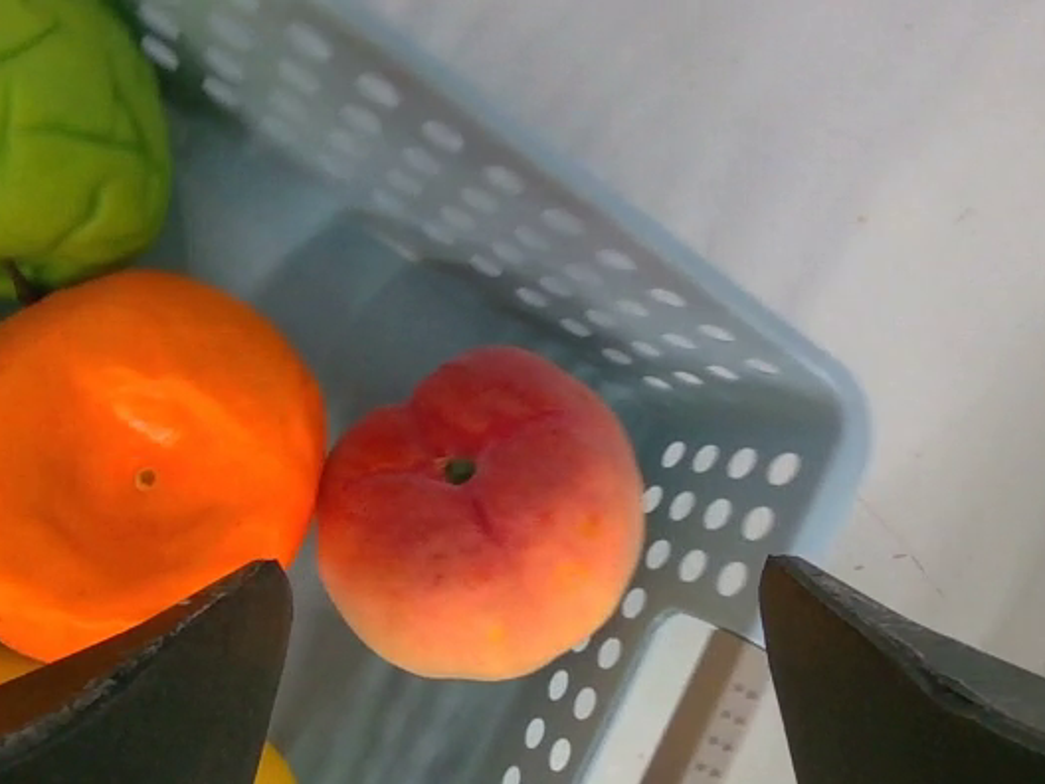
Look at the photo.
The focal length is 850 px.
Can I get the width of the peach fruit seen at (479, 525)? A rough figure will do.
~76 millimeters
Let me know the depth of the orange fruit seen at (113, 460). A rough figure will do.
~162 millimeters
